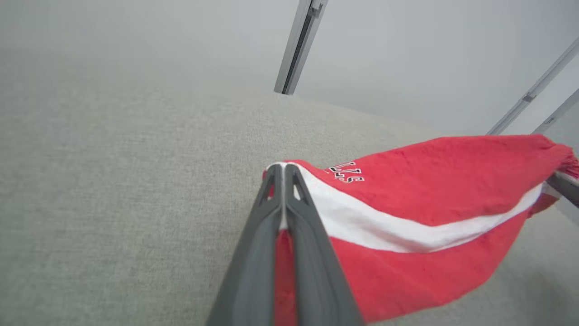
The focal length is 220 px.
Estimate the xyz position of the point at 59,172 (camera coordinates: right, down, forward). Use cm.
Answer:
(-17.2, 1.1, 15.9)

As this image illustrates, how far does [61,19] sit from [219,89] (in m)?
0.501

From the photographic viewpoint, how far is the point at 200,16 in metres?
0.539

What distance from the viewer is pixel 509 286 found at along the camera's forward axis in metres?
0.206

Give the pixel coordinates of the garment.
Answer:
(429, 198)

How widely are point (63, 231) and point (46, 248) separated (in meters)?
0.012

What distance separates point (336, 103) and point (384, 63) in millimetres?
199

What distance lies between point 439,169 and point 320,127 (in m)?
0.160

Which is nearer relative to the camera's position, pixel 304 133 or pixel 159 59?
pixel 304 133

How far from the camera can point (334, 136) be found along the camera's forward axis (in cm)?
31.4

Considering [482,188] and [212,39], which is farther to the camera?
[212,39]

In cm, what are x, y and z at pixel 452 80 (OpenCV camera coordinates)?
(62.0, -28.9, 81.1)

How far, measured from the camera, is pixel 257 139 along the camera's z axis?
256 millimetres

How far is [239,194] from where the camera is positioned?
190mm

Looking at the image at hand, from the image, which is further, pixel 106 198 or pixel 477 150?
pixel 477 150

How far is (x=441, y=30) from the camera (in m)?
0.681

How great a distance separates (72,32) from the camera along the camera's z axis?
1.646ft

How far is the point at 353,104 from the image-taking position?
801 mm
